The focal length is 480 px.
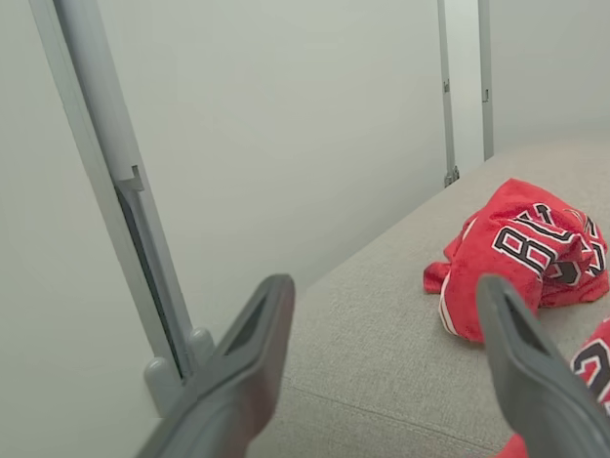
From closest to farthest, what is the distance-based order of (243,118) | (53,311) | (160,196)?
(53,311), (160,196), (243,118)

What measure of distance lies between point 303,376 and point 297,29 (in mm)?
677

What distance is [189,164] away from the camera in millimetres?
745

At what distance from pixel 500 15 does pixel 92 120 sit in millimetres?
1004

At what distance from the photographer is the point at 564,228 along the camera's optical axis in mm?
380

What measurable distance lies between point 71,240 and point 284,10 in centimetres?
52.4

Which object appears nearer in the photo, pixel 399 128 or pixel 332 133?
pixel 332 133

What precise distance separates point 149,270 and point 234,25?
396mm

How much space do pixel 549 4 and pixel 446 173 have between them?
1.865ft

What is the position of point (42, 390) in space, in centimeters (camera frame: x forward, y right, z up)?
(59.8, -29.9, -18.7)

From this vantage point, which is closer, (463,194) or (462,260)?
(462,260)

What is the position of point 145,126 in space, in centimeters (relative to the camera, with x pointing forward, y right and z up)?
(68.6, -20.5, 13.5)

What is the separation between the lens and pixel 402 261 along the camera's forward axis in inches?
22.25

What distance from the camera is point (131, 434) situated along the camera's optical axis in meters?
0.69

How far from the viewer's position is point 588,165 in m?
0.80

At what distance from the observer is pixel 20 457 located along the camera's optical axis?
22.85 inches

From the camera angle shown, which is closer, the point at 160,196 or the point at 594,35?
the point at 160,196

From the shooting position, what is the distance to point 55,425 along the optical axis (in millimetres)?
612

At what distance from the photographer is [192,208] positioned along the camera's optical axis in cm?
75.3

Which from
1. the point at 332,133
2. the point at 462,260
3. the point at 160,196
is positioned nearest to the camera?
the point at 462,260

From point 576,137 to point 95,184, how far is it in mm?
1012

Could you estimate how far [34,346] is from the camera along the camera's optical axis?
592mm

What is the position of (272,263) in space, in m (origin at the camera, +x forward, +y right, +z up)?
(0.893, -0.055, -0.063)
